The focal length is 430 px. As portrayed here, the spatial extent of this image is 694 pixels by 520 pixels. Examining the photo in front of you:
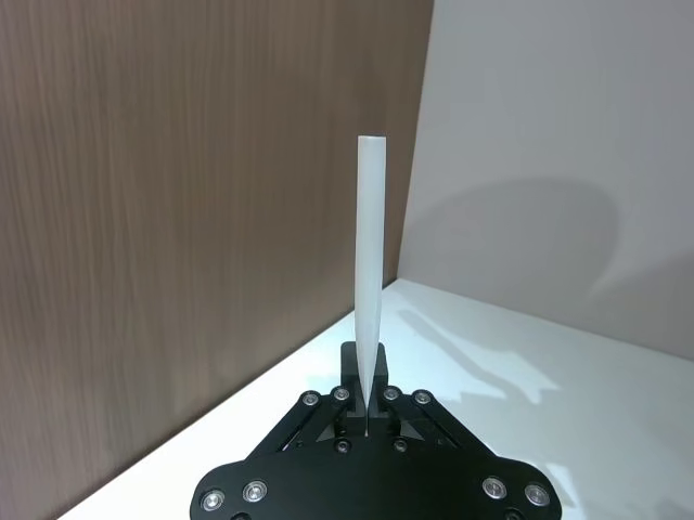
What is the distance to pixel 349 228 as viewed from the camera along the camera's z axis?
0.615 m

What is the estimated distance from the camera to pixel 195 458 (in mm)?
380

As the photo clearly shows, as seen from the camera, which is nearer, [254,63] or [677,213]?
[254,63]

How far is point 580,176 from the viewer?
0.653 m

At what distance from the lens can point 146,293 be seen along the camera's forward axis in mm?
337

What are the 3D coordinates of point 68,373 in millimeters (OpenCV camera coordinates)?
(-194, 78, 296)

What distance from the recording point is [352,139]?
56.1cm

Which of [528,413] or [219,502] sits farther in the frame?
[528,413]

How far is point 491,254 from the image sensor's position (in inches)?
29.59

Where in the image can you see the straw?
(372, 282)

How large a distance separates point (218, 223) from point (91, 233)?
0.117 m

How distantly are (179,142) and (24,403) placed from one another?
0.208 m

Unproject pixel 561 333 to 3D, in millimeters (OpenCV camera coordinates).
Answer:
(357, 118, 703)

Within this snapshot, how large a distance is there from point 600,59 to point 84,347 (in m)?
0.714

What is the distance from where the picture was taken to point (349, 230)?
617 mm

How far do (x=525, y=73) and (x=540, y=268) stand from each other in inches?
12.33

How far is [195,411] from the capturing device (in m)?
0.426

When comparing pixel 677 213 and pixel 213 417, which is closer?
pixel 213 417
